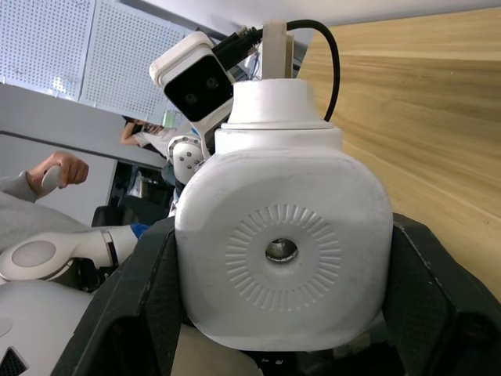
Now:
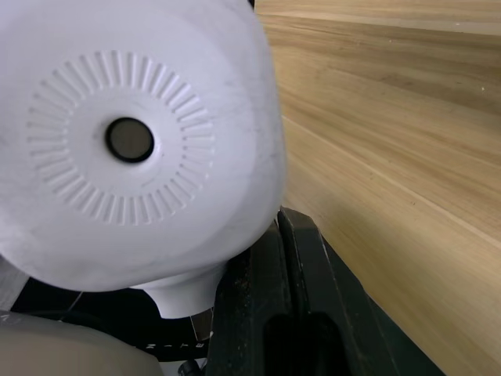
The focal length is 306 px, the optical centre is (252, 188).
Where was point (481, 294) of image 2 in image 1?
out of view
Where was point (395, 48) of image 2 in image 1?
[457, 79]
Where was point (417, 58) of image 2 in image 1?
[480, 87]
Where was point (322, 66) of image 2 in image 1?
[386, 99]
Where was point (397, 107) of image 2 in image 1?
[463, 133]
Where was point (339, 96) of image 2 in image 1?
[405, 126]
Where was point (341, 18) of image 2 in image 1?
[402, 54]
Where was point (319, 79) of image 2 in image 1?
[385, 110]
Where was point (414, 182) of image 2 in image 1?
[486, 202]
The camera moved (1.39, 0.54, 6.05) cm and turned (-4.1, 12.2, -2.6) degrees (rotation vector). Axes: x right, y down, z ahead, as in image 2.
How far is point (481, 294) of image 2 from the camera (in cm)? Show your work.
In image 1: out of view, so can't triangulate
Depth by eye ≈ 22.1 cm
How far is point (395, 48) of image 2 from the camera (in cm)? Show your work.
In image 1: (457, 79)
Lens distortion: small
Corrected for the turn = (457, 79) rotated by (4.1, -12.2, 2.6) degrees = (382, 75)
Shift in y = 75 - 48 = 27 px
Pixels from centre = 75 - 188 = -113 px
Depth = (focal length · move down - pixels from centre · move ahead) / shift = (306 · 0.54 - (-113) · 6.05) / 27 = (165.24 - (-683.65)) / 27 = 848.89 / 27 = 31.4 cm
